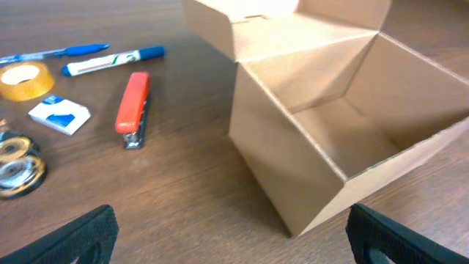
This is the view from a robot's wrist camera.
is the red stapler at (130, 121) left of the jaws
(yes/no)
yes
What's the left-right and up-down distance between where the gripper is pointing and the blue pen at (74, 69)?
left 21.1 centimeters, then up 1.0 centimeters
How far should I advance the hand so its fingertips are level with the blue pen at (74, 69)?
24.5 centimeters
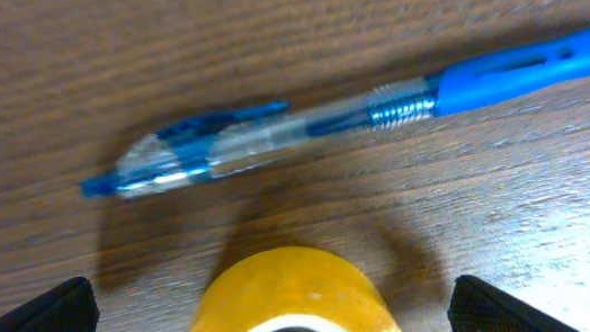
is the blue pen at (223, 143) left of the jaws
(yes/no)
yes
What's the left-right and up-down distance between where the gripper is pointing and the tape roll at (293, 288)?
right 0.5 centimeters, then up 1.1 centimeters
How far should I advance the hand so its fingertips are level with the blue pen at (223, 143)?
1.2 centimeters
